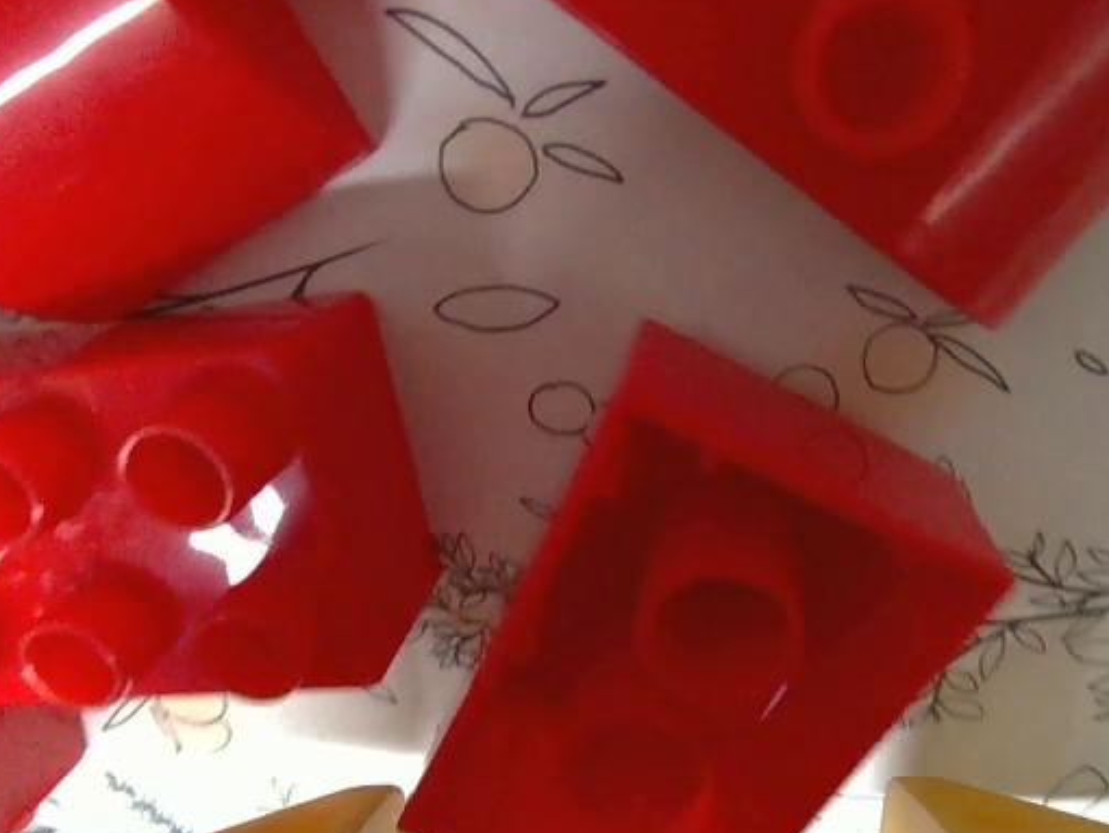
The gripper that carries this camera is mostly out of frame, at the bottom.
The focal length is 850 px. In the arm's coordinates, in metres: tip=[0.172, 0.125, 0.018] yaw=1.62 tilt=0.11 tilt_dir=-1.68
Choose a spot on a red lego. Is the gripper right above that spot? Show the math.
Red lego: pixel (753, 579)
Spot straight below the gripper: (647, 820)
Gap right in the picture ~ 0.010 m
Gap up in the picture ~ 0.041 m
Picture right, in the arm's axes = (cos(yaw), sin(yaw)) = (cos(1.62), sin(1.62)) = (-0.049, 0.999)
Picture up, in the arm's axes = (-sin(yaw), cos(yaw)) = (-0.999, -0.049)
Move = gap right * picture right + gap up * picture up = 0.010 * (-0.049, 0.999) + 0.041 * (-0.999, -0.049) = (-0.041, 0.008) m
New position = tip + move = (0.172, 0.125) + (-0.041, 0.008) = (0.131, 0.133) m
Distance to move = sqrt((-0.041)**2 + 0.008**2) = 0.042 m
Lined up (within 0.02 m)? 0.042 >= 0.02, so no
